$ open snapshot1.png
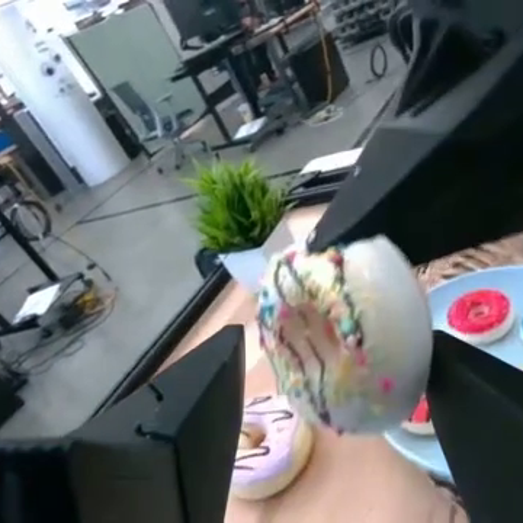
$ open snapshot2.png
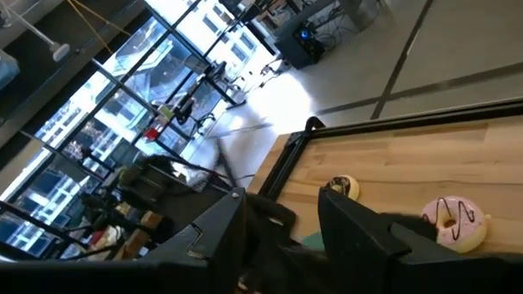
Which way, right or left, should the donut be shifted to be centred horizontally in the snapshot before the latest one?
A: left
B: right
A

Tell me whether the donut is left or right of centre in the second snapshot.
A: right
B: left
A

